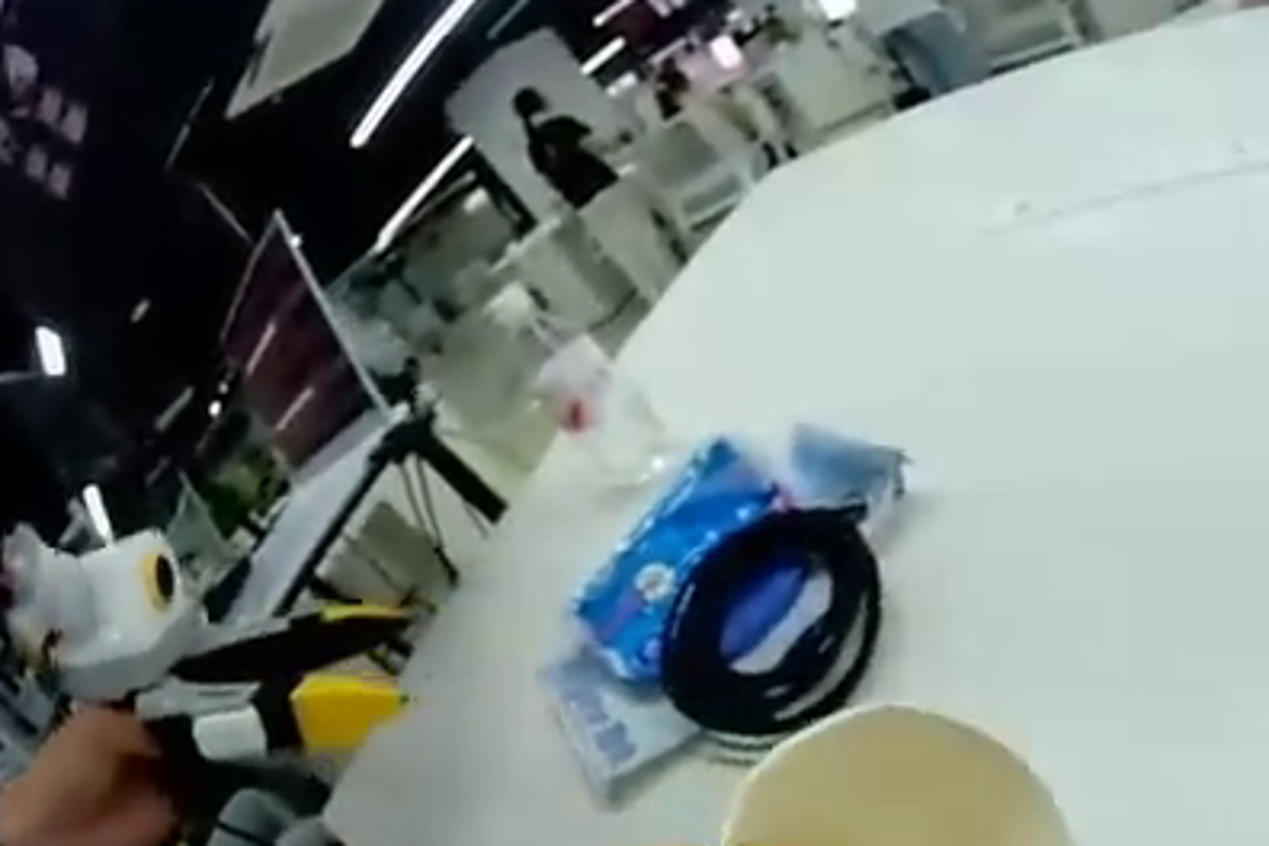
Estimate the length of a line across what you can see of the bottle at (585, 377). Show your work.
Real size: about 5.8 cm
Endpoints: (546, 409), (608, 359)
Apparent size = sqrt((608 - 546)^2 + (409 - 359)^2) = 80 px
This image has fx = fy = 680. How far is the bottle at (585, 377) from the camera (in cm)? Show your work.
Depth = focal length * real size / apparent size = 680 * 5.8 / 80 = 49.3 cm
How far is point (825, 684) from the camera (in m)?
0.271
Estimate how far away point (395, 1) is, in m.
2.985
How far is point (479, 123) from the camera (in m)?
4.170
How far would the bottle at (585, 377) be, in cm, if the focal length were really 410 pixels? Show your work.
Depth = focal length * real size / apparent size = 410 * 5.8 / 80 = 29.7 cm
